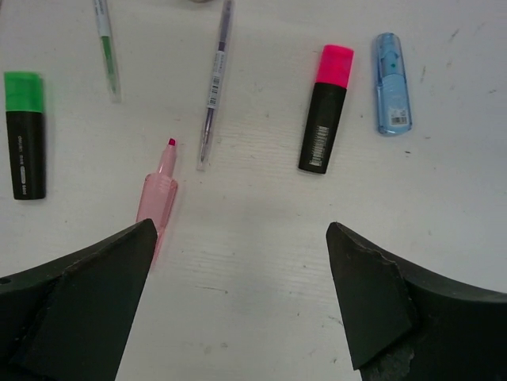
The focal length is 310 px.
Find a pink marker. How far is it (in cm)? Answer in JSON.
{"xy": [161, 186], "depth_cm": 25.8}
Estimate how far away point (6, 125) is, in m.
0.254
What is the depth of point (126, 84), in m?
0.266
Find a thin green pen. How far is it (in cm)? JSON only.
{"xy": [115, 78], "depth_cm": 26.5}
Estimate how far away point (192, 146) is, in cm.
26.9
